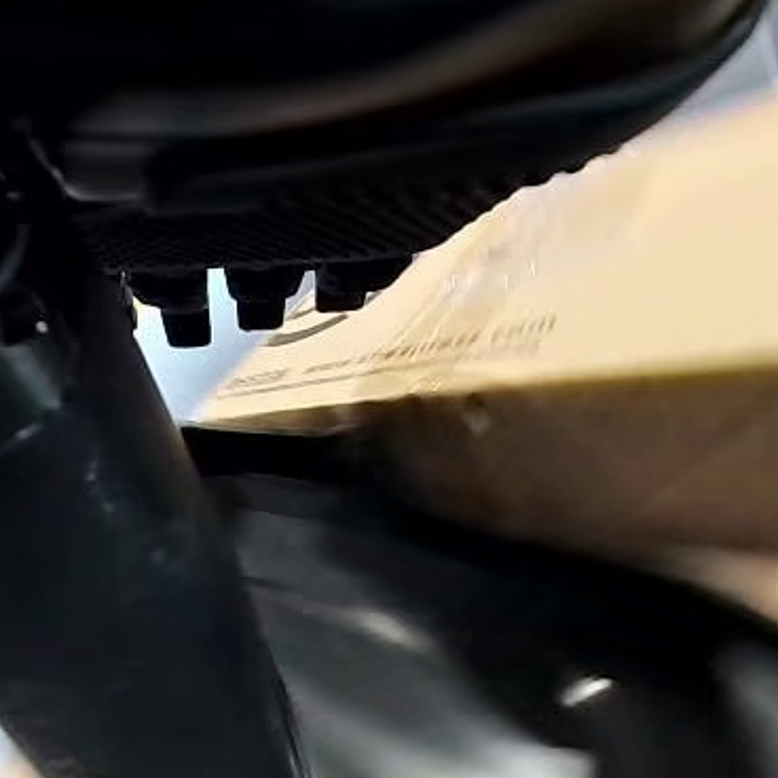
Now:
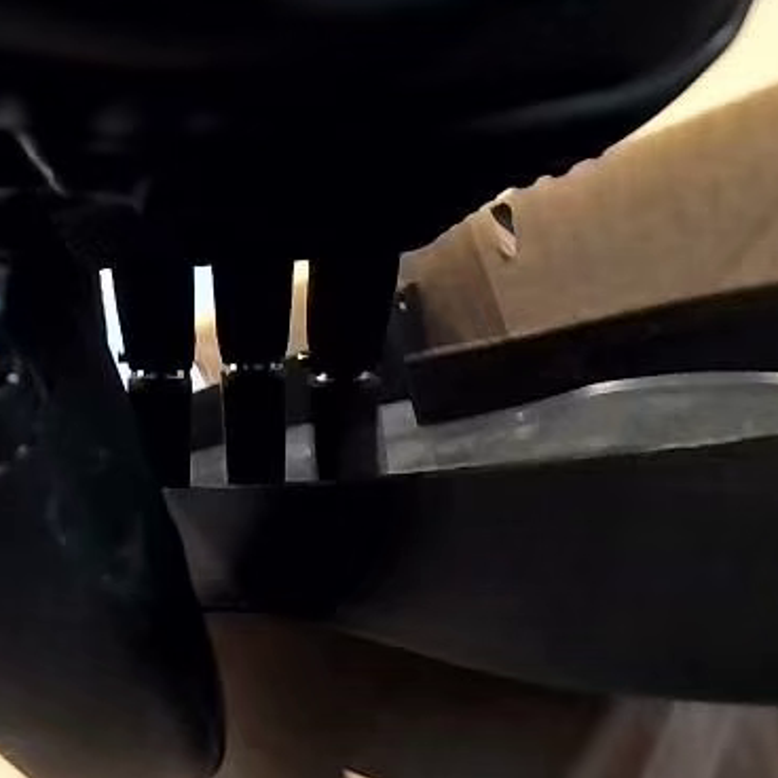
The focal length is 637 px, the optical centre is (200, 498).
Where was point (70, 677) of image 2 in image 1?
on the gripper
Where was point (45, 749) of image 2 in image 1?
on the gripper
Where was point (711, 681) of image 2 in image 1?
on the gripper
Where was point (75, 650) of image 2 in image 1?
on the gripper
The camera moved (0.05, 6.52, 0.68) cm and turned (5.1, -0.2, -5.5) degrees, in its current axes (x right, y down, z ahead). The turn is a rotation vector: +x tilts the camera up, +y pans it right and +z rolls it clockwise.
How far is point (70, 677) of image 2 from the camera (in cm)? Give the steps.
Match in image 1: it moves with the camera, so can't triangulate
Depth ≈ 7.6 cm
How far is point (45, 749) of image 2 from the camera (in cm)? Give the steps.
Match in image 1: it moves with the camera, so can't triangulate
Depth ≈ 8.4 cm
